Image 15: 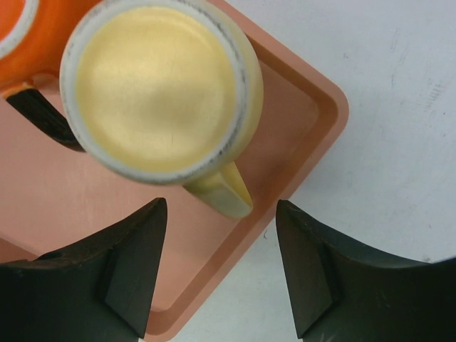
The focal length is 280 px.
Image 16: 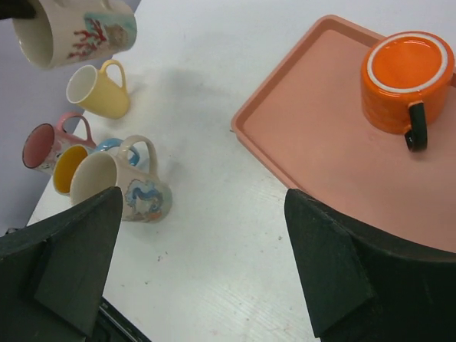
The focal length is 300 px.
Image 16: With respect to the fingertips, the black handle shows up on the right side of the frame.
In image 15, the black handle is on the left.
